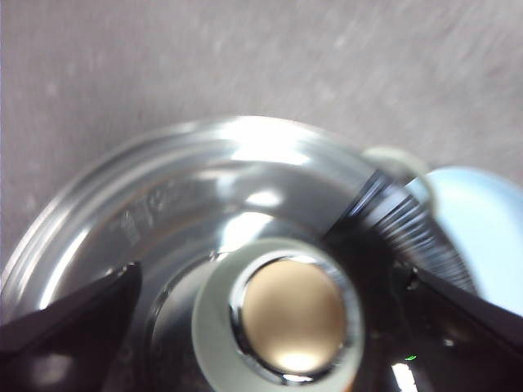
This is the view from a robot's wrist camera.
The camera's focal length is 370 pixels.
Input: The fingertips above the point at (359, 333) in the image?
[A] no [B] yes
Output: B
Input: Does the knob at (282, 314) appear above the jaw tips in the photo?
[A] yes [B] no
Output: B
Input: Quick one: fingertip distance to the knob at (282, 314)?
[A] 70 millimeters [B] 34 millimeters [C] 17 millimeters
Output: C
